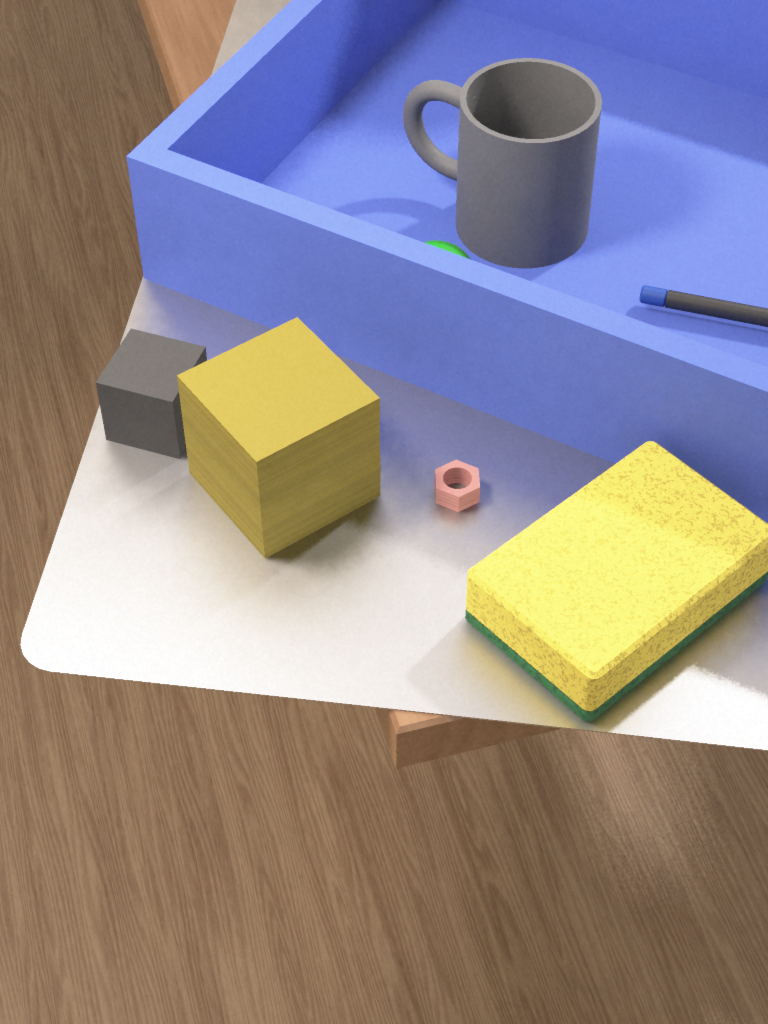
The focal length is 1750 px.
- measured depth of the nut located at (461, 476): 776 millimeters
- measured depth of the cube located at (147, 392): 766 millimeters
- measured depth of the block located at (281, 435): 714 millimeters
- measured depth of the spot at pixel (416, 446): 794 millimeters
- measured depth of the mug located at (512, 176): 828 millimeters
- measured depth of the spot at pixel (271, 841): 1472 millimeters
